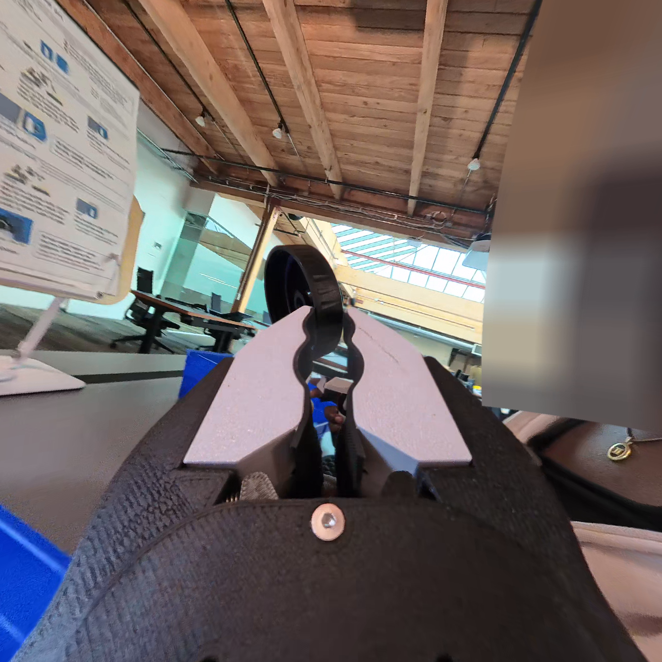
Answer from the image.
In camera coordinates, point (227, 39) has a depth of 2.830 meters.
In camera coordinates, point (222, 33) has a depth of 2.788 meters.
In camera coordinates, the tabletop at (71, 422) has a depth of 0.372 meters.
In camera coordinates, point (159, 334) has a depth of 3.551 meters.
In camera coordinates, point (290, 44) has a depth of 2.407 meters.
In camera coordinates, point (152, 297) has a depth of 2.483 meters.
